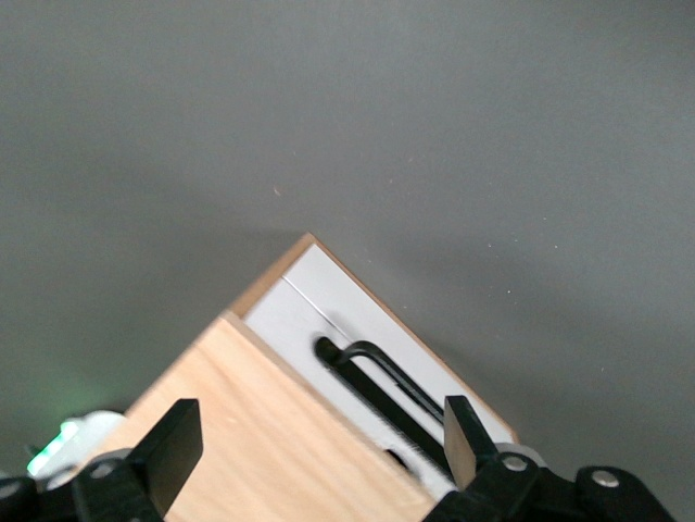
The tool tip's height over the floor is 298 mm.
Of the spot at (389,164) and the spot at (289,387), the spot at (289,387) is higher.
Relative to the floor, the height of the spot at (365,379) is 160 mm.
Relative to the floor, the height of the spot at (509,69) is 0 mm.
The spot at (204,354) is 207 mm above the floor.
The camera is 428 mm above the floor.
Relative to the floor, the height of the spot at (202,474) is 211 mm.
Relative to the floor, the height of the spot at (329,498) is 209 mm.
